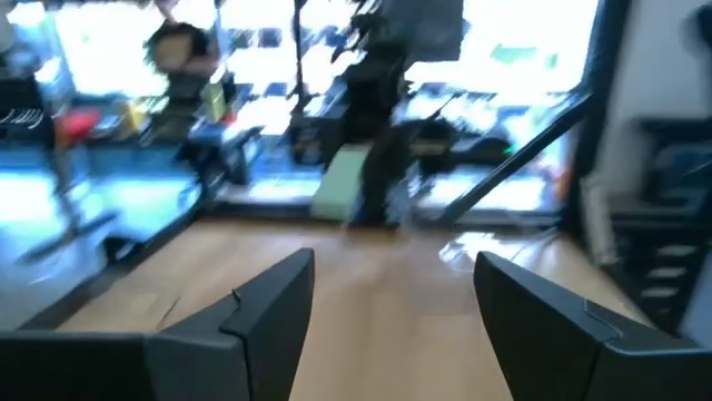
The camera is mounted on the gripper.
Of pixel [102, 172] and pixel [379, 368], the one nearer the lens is pixel [379, 368].
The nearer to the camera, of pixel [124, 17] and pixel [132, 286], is pixel [132, 286].
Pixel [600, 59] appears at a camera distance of 561 millimetres.
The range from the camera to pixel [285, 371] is 80 millimetres.
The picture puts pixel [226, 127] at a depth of 2103 millimetres.
